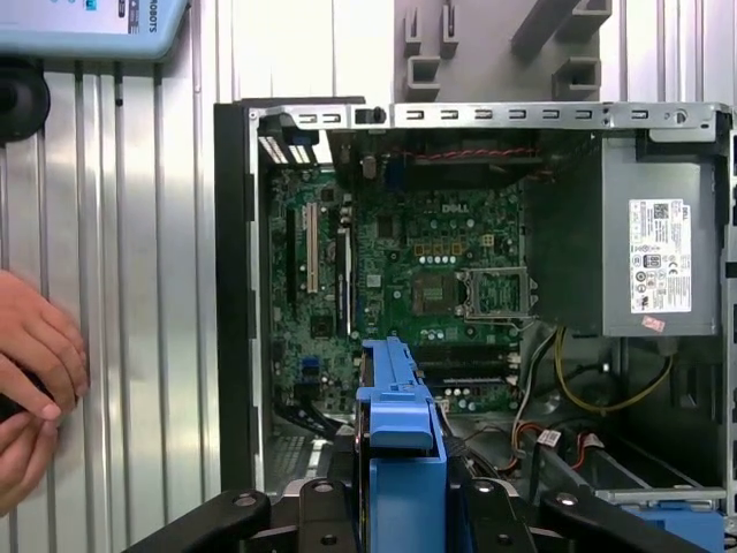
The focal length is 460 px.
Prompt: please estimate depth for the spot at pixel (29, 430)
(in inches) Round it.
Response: Roughly 17 inches from the viewpoint.

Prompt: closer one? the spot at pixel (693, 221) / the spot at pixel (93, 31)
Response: Looks like the spot at pixel (693, 221).

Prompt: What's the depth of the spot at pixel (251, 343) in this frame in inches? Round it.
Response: Approximately 12 inches.

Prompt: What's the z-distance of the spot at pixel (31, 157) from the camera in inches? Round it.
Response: That's 18 inches.

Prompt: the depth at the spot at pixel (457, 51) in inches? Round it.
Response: I'd say 18 inches.

